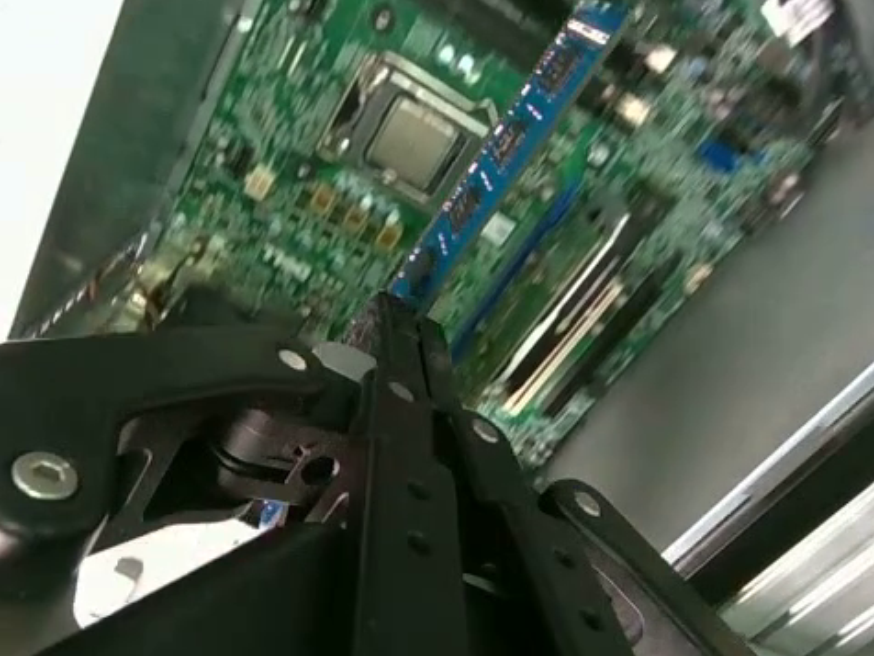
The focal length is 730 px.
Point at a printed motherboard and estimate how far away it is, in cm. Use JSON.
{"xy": [375, 74], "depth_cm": 32.3}
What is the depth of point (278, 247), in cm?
37.1
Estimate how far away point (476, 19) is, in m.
0.307
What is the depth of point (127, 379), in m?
0.093
